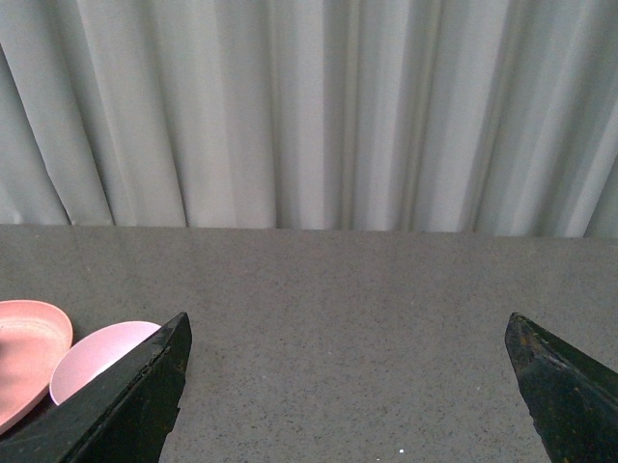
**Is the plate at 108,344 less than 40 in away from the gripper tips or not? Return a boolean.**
True

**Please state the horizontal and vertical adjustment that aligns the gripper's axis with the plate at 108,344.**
9.5 in left and 10.3 in down

